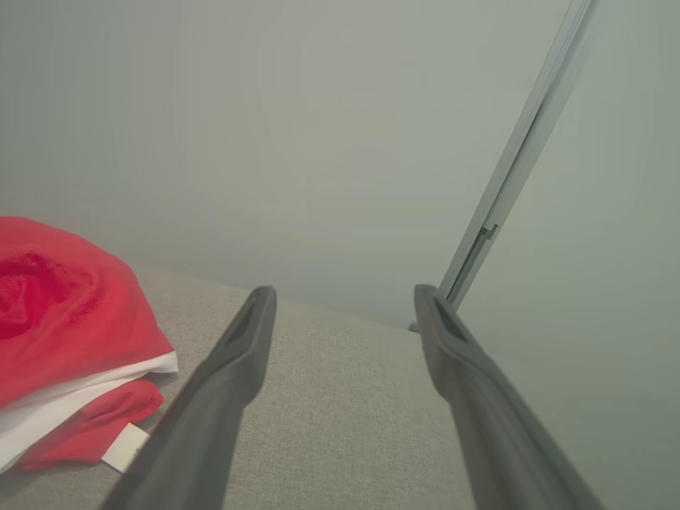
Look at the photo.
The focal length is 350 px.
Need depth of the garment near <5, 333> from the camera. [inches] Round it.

~9 inches

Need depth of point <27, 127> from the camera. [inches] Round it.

~25 inches

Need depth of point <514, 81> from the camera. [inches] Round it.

~24 inches

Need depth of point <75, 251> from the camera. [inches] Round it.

~11 inches

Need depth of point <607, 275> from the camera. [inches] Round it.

~30 inches

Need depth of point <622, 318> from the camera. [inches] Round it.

~32 inches

